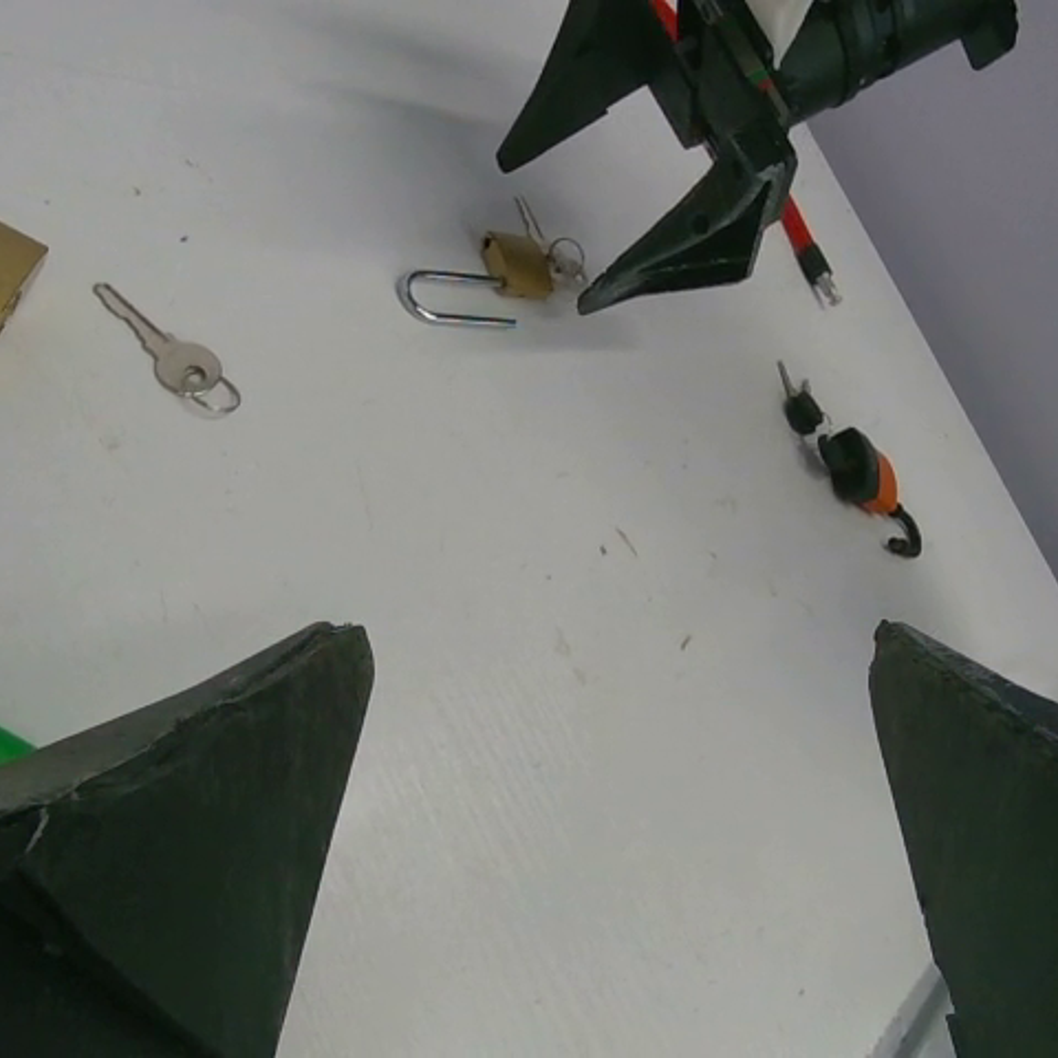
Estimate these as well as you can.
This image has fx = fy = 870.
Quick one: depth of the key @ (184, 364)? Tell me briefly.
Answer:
Measured from the camera, the key @ (184, 364) is 27 cm away.
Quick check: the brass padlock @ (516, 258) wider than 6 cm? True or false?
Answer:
False.
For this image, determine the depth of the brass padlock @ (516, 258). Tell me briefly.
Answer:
From where the picture was taken, the brass padlock @ (516, 258) is about 39 cm away.
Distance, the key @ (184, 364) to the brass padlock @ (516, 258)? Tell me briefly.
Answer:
Taking depth into account, the key @ (184, 364) and the brass padlock @ (516, 258) are 17 cm apart.
